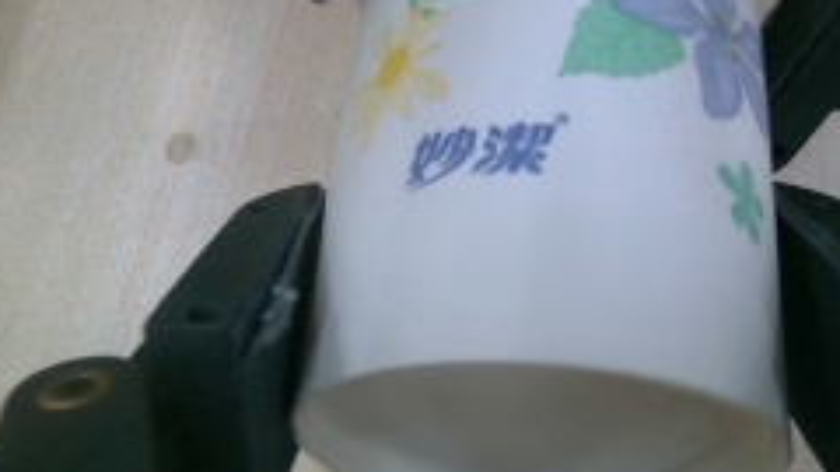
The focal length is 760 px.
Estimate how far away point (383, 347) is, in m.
0.07
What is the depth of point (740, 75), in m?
0.08
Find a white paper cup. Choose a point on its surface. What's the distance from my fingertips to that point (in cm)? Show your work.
Where the fingertips would meet: at (531, 239), depth ≈ 11.4 cm
White paper cup: at (540, 382), depth ≈ 6.4 cm
Forward = object depth - fingertip depth = 6.4 - 11.4 = -5.0 cm
Right of the fingertips ≈ -0.3 cm
Down from the fingertips ≈ 0.9 cm
Distance = √(forward² + right² + down²) = √((-5.0)² + (-0.3)² + 0.9²) = 5.1 cm
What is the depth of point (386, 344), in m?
0.07
